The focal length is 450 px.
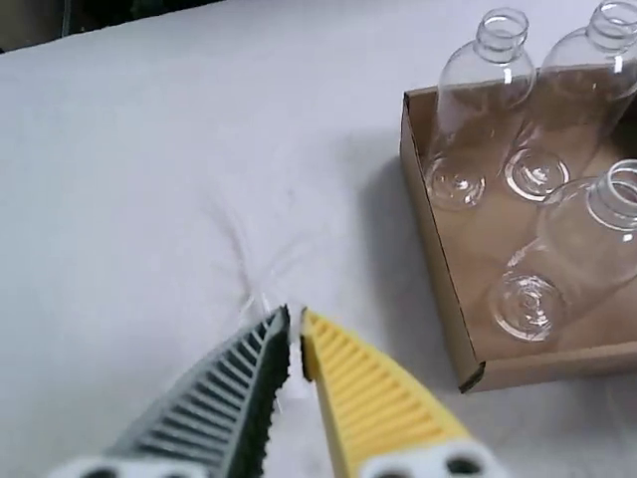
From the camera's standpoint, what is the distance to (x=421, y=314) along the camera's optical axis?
24.8cm

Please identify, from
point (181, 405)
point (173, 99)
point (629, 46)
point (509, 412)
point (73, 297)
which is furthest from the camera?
point (173, 99)

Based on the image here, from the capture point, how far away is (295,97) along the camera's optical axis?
0.333 m

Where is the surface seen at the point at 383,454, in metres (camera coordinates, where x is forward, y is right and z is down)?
(0.082, 0.012, 0.039)

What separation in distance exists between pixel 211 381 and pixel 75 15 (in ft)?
4.563

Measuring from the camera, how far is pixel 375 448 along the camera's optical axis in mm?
84

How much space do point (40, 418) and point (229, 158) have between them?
0.189 metres

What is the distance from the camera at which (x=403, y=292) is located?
0.255m

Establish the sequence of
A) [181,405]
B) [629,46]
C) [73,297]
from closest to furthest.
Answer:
[181,405], [629,46], [73,297]

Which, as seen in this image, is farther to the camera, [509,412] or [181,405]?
[509,412]

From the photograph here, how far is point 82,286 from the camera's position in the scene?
0.275 metres

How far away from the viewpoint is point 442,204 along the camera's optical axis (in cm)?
26.3

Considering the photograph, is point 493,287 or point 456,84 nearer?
point 456,84

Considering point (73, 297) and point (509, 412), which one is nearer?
point (509, 412)

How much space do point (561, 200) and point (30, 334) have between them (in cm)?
28.3

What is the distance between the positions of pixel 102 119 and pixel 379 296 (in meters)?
0.247

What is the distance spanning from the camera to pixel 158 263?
27.8 cm

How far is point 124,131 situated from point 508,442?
12.35 inches

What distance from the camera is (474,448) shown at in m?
0.081

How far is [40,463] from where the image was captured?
229 millimetres

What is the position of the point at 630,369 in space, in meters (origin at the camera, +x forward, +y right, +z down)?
(0.216, 0.150, 0.063)

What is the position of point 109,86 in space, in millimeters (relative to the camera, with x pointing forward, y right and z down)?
(353, -165, -120)

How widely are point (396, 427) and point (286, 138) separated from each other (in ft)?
0.835
